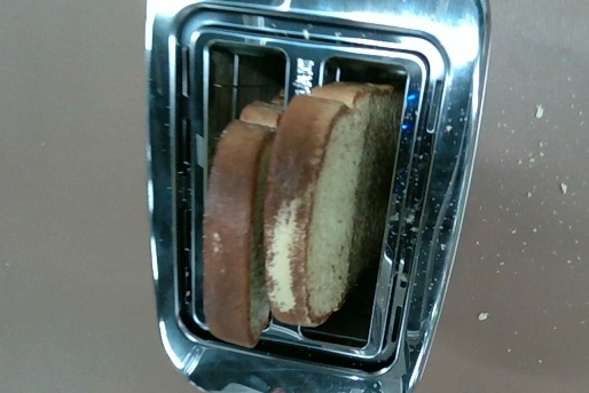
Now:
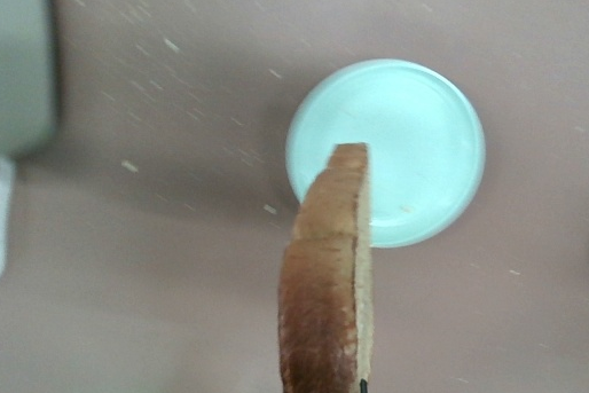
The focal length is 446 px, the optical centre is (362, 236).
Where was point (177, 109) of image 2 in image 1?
[548, 250]
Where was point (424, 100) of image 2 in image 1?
out of view
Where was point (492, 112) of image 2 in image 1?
out of view
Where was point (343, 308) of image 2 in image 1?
moved
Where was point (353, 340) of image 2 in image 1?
moved
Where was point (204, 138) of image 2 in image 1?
[573, 281]
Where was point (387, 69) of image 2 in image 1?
out of view
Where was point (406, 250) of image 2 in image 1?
out of view
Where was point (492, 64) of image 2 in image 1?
out of view
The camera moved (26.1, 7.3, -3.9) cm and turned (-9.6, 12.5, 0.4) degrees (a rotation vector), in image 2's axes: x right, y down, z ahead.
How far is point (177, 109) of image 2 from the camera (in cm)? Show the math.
In image 1: (548, 250)
Lens distortion: small
With the camera's turn undone = (548, 250) rotated by (9.6, -12.5, -0.4) degrees = (442, 175)
Disparity in x = 442 - 177 = 265 px
Pixels from centre = 442 - 362 = 80 px
Depth = (focal length × move right - pixels from centre × move ahead) / disparity = (446 × 26.1 - 80 × (-3.9)) / 265 = (11640.6 - (-312)) / 265 = 11952.6 / 265 = 45.1 cm
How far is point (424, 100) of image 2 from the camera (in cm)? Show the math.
In image 1: out of view, so can't triangulate
Depth by eye ≈ 45.1 cm
